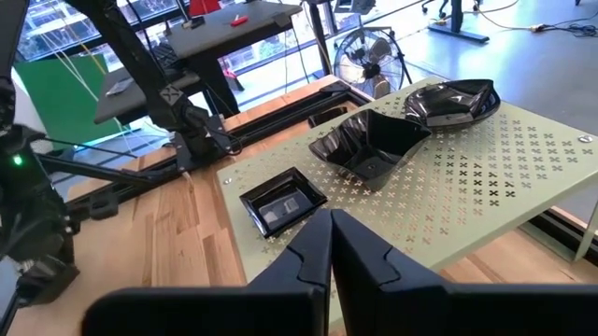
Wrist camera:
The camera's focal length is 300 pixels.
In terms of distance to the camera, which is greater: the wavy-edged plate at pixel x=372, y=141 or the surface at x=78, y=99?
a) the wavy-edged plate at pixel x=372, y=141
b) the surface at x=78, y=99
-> b
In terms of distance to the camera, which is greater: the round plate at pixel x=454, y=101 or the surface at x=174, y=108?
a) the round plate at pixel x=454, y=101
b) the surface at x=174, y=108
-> b
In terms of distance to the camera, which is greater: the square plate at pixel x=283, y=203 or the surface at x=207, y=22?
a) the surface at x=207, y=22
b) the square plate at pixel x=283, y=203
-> a
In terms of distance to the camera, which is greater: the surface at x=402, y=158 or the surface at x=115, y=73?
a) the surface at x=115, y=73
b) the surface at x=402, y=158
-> a
